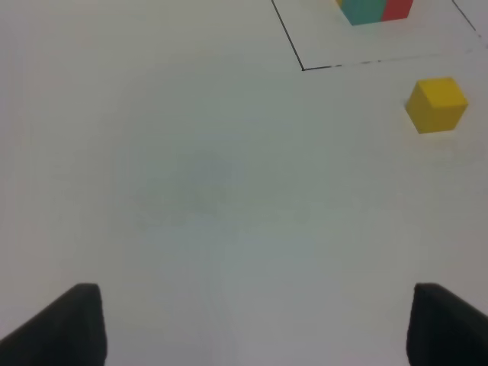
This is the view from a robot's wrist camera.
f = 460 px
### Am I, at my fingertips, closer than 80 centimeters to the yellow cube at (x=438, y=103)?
yes

